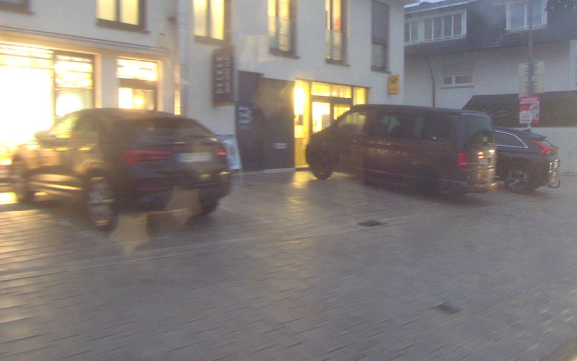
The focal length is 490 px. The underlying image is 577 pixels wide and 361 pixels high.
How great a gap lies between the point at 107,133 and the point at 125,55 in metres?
5.24

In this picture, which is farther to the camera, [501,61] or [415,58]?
[415,58]

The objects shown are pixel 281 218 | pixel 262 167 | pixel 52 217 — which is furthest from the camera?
pixel 262 167

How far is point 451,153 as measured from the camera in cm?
1006

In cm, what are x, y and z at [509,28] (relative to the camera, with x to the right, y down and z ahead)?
(1200, -791, 2596)

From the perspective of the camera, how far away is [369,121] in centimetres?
1157

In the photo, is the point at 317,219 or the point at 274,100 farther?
the point at 274,100

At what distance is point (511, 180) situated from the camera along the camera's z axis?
43.1 ft

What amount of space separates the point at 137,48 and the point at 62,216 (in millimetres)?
5000

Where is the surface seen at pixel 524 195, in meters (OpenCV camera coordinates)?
(5.89, 0.36, 12.27)

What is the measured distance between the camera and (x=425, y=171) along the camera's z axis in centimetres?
1053

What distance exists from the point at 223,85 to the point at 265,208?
4.93 meters

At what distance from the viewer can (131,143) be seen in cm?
597

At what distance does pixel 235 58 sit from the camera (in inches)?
464

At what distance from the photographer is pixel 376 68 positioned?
57.0ft

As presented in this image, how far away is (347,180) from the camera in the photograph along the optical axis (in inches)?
477

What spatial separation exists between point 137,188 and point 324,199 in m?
4.36

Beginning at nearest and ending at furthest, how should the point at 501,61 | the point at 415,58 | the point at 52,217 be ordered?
the point at 52,217
the point at 501,61
the point at 415,58

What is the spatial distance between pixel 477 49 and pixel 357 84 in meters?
13.6

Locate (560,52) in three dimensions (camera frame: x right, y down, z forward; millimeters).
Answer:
(13789, -6216, 24438)

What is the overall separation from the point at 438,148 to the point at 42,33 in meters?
8.24

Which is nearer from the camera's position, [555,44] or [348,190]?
[348,190]

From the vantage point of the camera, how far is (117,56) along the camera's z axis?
34.7 feet
